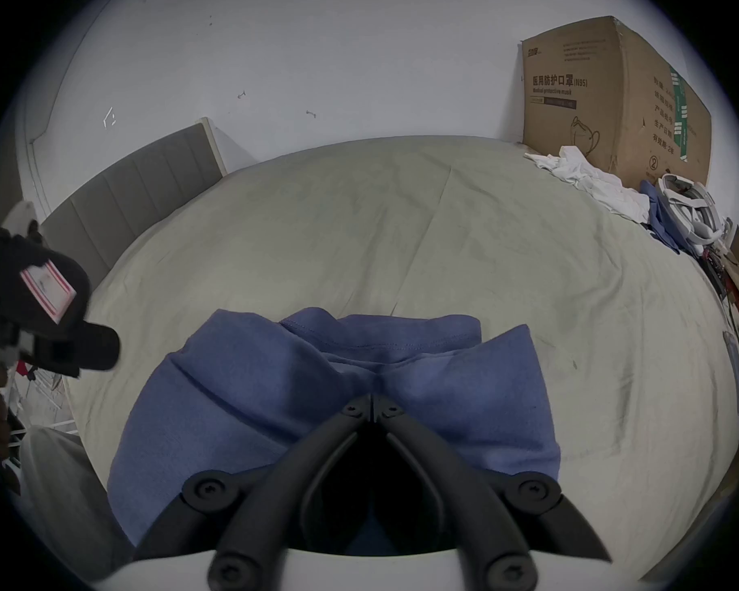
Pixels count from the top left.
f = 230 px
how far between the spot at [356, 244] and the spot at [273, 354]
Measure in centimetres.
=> 14.3
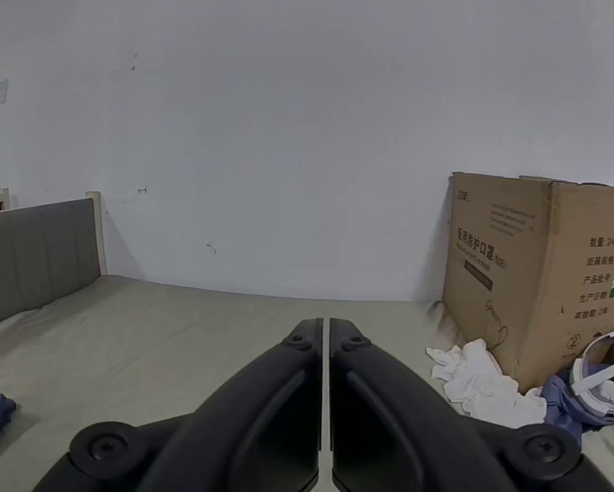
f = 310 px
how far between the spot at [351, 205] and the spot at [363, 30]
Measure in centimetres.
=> 67.1
